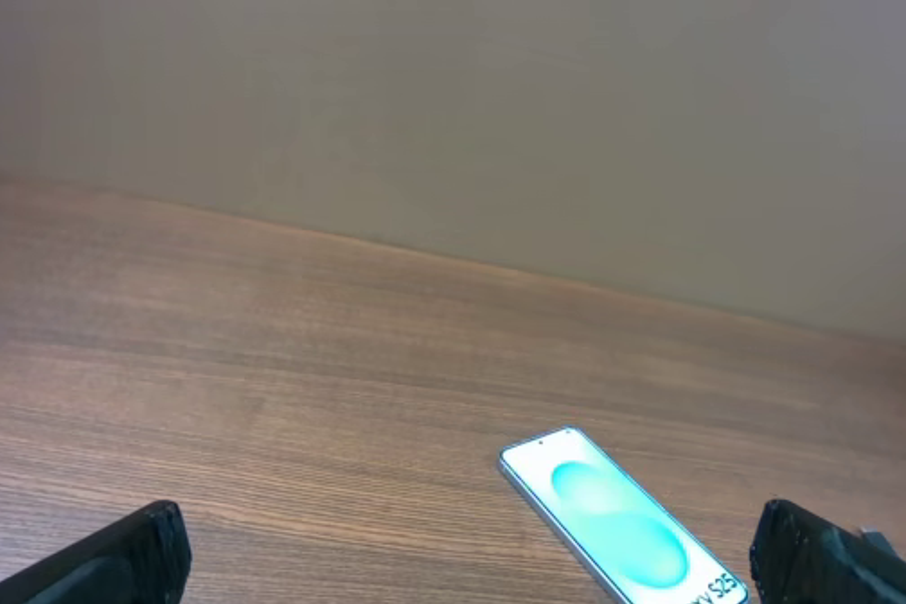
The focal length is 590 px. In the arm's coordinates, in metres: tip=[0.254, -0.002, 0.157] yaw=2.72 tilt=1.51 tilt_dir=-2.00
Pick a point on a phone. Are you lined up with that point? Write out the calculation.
Phone: pixel (622, 536)
Spot straight below the gripper: below the picture
Offset right in the picture: about 0.123 m
Offset up in the picture: about 0.161 m
Picture right, in the arm's axes = (cos(yaw), sin(yaw)) = (cos(2.72), sin(2.72)) = (-0.912, 0.409)
Picture up, in the arm's axes = (-sin(yaw), cos(yaw)) = (-0.409, -0.912)
Move = offset right * picture right + offset up * picture up = 0.123 * (-0.912, 0.409) + 0.161 * (-0.409, -0.912) = (-0.178, -0.097) m
New position = tip + move = (0.254, -0.002) + (-0.178, -0.097) = (0.076, -0.099) m
Distance to move = sqrt((-0.178)^2 + (-0.097)^2) = 0.203 m
Lined up (within 0.02 m)? 0.203 >= 0.02, so no
